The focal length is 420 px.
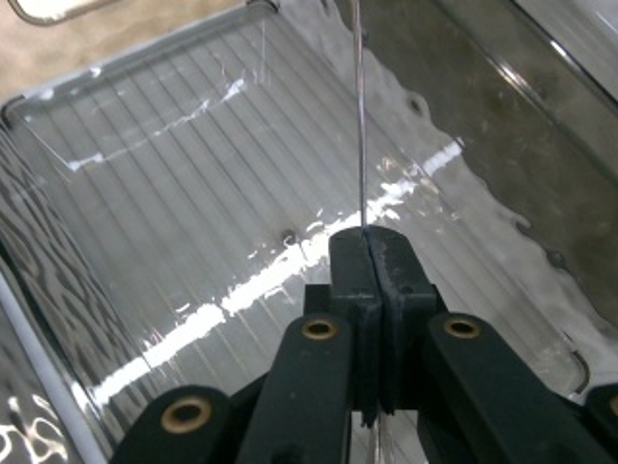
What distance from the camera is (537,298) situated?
18.7cm

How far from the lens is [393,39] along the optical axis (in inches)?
7.69

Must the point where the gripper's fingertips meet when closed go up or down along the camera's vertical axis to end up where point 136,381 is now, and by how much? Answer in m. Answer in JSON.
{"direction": "down", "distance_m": 0.050}

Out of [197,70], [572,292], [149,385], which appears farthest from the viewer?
[197,70]

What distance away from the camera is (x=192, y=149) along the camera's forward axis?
7.89 inches

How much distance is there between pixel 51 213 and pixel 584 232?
0.222 meters

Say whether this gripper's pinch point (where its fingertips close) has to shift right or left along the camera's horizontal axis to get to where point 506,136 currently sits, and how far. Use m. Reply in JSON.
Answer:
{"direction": "right", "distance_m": 0.066}

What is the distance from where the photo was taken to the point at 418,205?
0.200 m

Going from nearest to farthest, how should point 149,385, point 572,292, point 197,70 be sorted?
point 149,385 < point 572,292 < point 197,70

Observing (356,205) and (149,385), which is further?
(356,205)

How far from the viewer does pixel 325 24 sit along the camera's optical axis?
0.229 metres

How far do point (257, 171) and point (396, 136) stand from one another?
73mm

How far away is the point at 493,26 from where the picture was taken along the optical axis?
151 mm

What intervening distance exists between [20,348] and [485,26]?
20.9 cm

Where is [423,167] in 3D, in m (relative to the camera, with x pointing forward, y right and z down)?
(0.207, 0.058, -0.032)

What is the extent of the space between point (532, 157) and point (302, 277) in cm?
10.7

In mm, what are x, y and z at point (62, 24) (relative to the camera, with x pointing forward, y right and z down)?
(187, -108, -91)

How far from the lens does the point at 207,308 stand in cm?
17.3

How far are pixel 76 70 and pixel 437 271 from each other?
0.649 ft

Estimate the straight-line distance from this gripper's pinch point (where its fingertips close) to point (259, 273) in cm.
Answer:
7.9

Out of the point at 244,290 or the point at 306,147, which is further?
the point at 306,147

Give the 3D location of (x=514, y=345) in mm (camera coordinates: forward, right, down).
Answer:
(179, 91, 50)

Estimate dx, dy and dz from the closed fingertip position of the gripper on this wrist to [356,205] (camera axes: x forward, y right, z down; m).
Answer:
(0.085, 0.007, -0.019)

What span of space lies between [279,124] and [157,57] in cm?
7.4

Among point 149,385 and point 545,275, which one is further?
point 545,275

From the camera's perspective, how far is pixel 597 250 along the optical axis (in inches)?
6.34

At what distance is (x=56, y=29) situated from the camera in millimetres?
188
